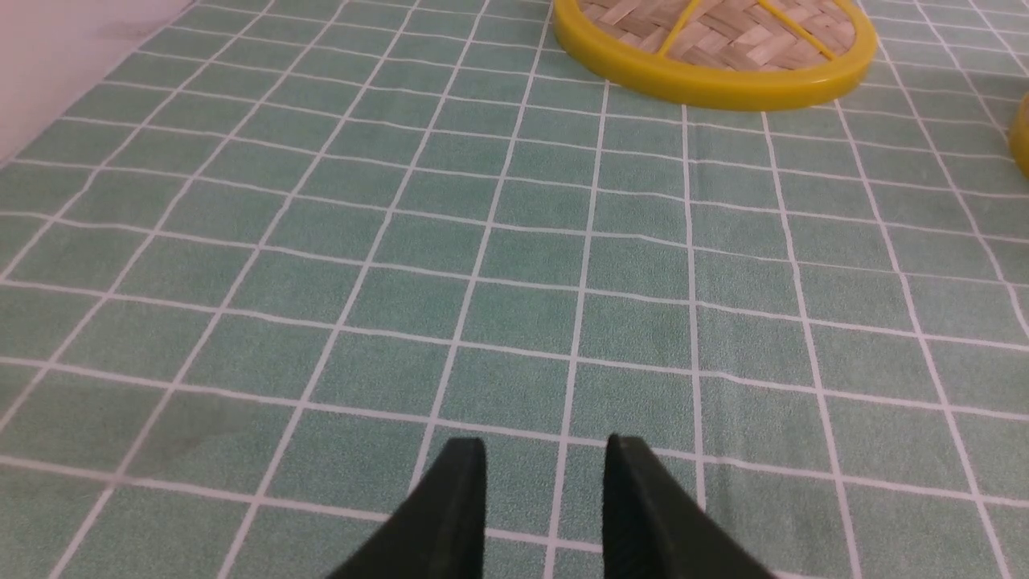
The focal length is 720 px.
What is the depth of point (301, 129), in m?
0.396
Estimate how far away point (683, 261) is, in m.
0.332
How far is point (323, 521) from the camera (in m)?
0.229
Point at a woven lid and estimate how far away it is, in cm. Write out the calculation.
Position in the image: (734, 37)
Opposite edges: (611, 35), (854, 35)
Size in the image = 854 - 611 = 243 px
True size ~ 16.4 cm
Distance = focal length * true size / size in the image = 720 * 16.4 / 243 = 48.6 cm
